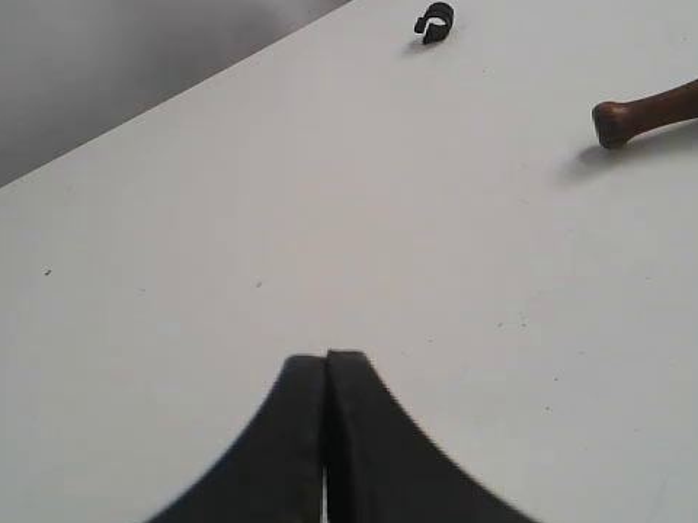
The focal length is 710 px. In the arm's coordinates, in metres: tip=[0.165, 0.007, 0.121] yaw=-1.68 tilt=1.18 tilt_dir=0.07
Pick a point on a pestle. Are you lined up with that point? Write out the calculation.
Pestle: pixel (691, 98)
Spot straight below the gripper: below the picture
Error right in the picture ≈ 0.125 m
Error up in the picture ≈ 0.218 m
Picture right, in the arm's axes = (cos(yaw), sin(yaw)) = (cos(-1.68), sin(-1.68)) = (-0.109, -0.994)
Picture up, in the arm's axes = (-sin(yaw), cos(yaw)) = (0.994, -0.109)
Move = error right × picture right + error up × picture up = 0.125 × (-0.109, -0.994) + 0.218 × (0.994, -0.109) = (0.203, -0.148) m
Goal = tip + move = (0.165, 0.007) + (0.203, -0.148) = (0.368, -0.141) m
Length of the move = √(0.203² + (-0.148)²) = 0.251 m
Lined up (within 0.02 m)? 0.251 ≥ 0.02, so no
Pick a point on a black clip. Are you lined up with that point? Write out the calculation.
Black clip: pixel (435, 25)
Spot straight below the gripper: below the picture
Error right in the picture ≈ 0.020 m
Error up in the picture ≈ 0.416 m
Picture right, in the arm's axes = (cos(yaw), sin(yaw)) = (cos(-1.68), sin(-1.68)) = (-0.109, -0.994)
Picture up, in the arm's axes = (-sin(yaw), cos(yaw)) = (0.994, -0.109)
Move = error right × picture right + error up × picture up = 0.020 × (-0.109, -0.994) + 0.416 × (0.994, -0.109) = (0.411, -0.065) m
Goal = tip + move = (0.165, 0.007) + (0.411, -0.065) = (0.576, -0.058) m
Length of the move = √(0.411² + (-0.065)²) = 0.416 m
Lined up (within 0.02 m)? 0.416 ≥ 0.02, so no
